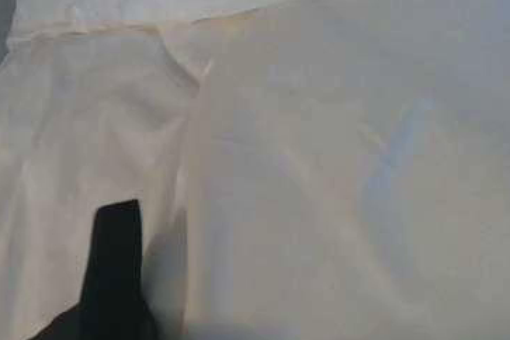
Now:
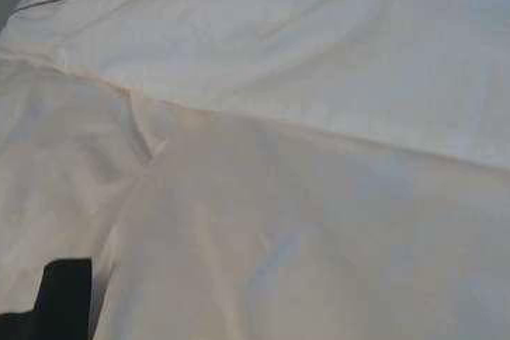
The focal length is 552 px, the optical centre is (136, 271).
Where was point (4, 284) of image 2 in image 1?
[77, 270]
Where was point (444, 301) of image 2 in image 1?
out of view
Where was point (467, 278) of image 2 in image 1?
out of view
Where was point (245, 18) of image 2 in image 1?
out of view
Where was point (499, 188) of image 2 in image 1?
out of view
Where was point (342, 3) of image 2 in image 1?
out of view
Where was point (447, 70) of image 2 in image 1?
out of view
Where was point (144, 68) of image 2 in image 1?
out of view
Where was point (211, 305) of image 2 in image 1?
[322, 234]
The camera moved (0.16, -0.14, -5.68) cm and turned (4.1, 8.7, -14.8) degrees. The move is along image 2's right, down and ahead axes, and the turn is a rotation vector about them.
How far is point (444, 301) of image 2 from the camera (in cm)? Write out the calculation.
Same point in image 1: out of view, so can't triangulate
Estimated depth ≈ 22.6 cm
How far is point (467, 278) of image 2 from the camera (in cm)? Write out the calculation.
Same point in image 1: out of view, so can't triangulate
Estimated depth ≈ 22.7 cm
